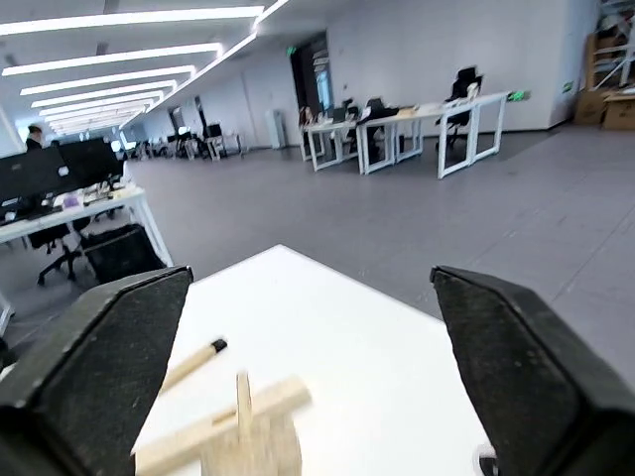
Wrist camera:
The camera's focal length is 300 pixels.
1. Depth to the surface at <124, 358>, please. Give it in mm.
approx. 66 mm
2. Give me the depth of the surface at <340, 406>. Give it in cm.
approx. 37.4 cm
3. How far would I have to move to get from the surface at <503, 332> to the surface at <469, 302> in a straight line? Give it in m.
approx. 0.014 m
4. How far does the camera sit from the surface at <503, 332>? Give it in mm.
approx. 65 mm
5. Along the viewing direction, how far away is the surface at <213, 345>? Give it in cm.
approx. 50.8 cm
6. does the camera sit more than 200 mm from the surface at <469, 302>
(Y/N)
N
